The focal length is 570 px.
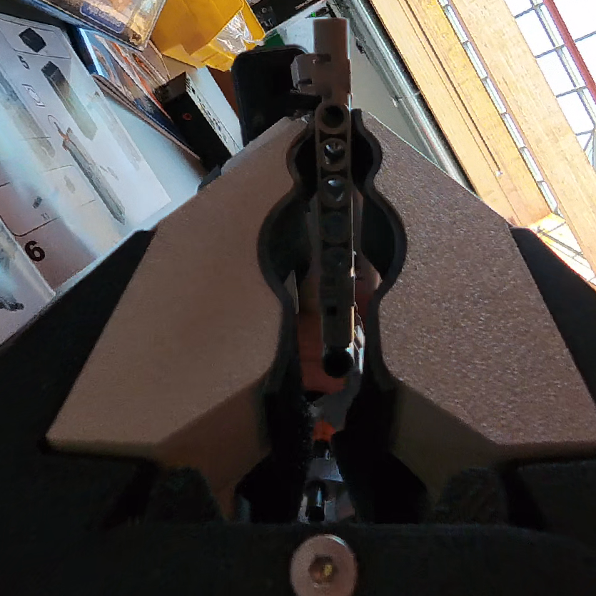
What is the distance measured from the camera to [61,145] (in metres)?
0.26

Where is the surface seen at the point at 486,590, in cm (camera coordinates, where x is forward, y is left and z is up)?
(5.5, -1.6, -2.4)

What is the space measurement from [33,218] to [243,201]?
13.7 cm

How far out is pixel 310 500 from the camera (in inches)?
5.31

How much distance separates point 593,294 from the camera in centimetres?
8.1

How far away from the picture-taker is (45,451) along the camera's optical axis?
71 millimetres

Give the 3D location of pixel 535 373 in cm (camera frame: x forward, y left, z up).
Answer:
(7.3, -3.0, -0.9)

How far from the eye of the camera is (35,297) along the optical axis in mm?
175

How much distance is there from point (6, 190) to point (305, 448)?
144 millimetres

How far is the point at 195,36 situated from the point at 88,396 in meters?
0.56

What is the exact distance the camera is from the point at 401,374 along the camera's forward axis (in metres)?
0.07

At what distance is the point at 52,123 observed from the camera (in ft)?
0.87

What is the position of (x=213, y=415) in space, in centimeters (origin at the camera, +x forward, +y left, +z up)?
(7.3, 0.9, -1.3)

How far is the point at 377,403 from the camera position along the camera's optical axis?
0.260 feet

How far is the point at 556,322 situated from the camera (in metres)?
0.08
